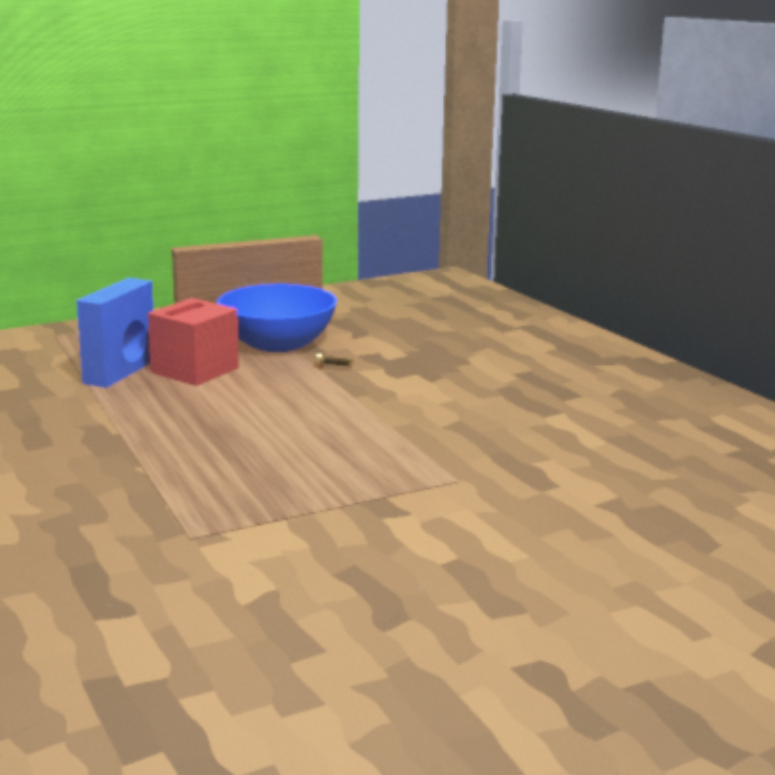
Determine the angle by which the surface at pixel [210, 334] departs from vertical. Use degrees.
around 0 degrees
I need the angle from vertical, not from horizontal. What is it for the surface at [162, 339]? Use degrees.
around 0 degrees
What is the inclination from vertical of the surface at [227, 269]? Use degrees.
around 0 degrees
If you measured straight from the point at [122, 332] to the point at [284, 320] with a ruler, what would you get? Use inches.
around 6 inches
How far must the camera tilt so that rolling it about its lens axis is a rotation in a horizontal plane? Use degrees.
around 69 degrees
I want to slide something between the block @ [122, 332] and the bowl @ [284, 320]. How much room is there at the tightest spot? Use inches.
around 3 inches
